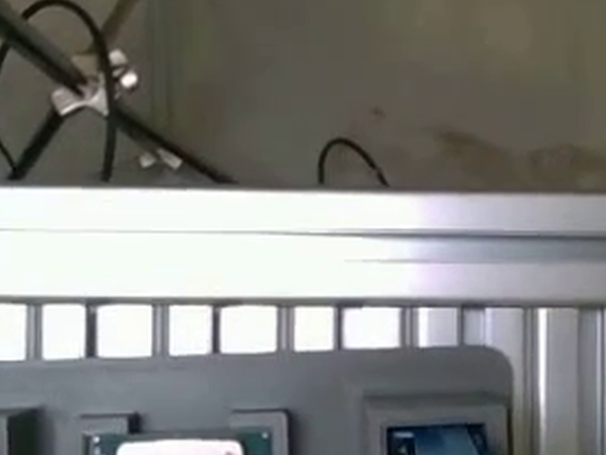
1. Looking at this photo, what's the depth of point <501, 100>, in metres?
around 1.149 metres
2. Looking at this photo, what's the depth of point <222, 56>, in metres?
around 1.163 metres
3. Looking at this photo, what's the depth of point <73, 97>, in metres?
around 0.758 metres
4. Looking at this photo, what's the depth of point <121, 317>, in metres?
around 0.283 metres
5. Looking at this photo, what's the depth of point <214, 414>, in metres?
around 0.270 metres
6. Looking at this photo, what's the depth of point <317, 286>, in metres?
around 0.281 metres
